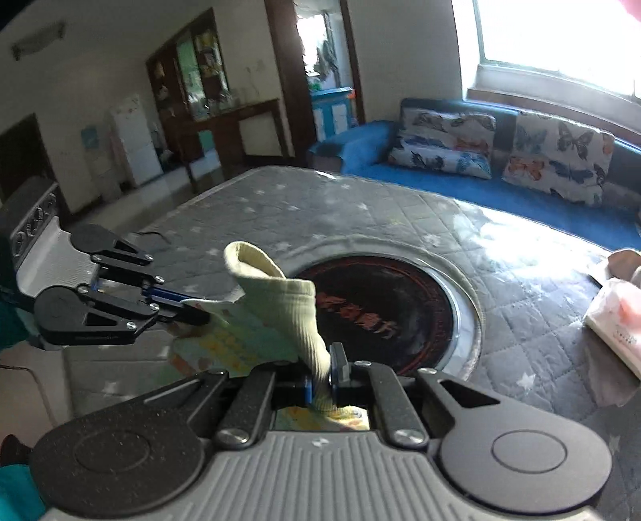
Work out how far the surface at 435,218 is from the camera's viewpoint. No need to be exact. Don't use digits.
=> Forty-eight centimetres.
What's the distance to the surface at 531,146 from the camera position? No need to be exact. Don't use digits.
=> One hundred twenty centimetres.
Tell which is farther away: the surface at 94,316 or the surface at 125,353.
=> The surface at 125,353.
